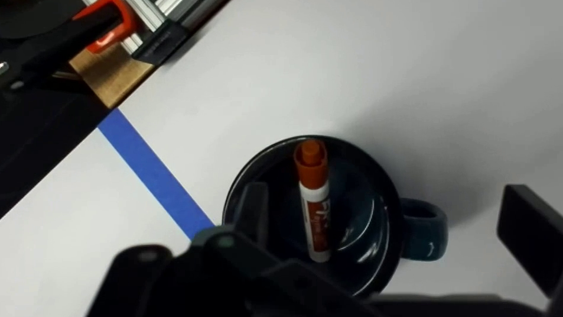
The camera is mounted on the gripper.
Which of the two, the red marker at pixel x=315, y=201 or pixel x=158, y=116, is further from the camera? Pixel x=158, y=116
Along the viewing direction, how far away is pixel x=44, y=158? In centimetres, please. About 123.3 centimetres
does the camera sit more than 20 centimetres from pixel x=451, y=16 Yes
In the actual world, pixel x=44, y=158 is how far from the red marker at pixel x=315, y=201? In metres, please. About 1.198 metres
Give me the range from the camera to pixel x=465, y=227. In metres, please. About 0.317 metres
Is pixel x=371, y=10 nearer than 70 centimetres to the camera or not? Yes
